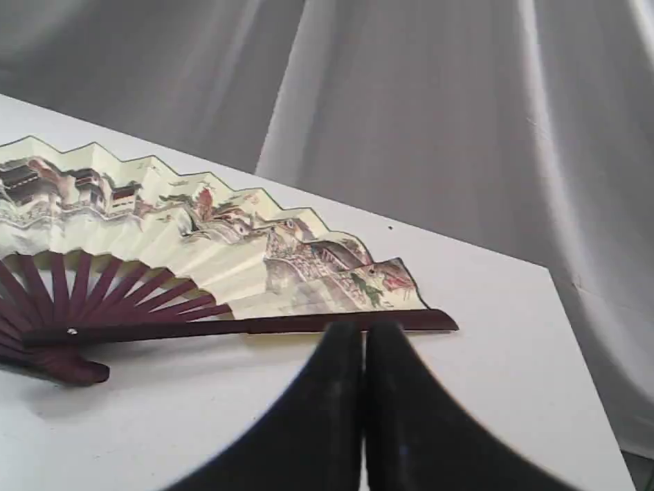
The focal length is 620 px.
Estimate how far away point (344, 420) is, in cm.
7.9
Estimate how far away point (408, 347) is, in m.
0.102
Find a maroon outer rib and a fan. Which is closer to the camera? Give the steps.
Maroon outer rib: at (414, 319), depth ≈ 52.6 cm
Fan: at (82, 248), depth ≈ 46.7 cm
Compare the depths: 46.7 < 52.6
Closer to the camera: fan
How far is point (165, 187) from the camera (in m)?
0.595
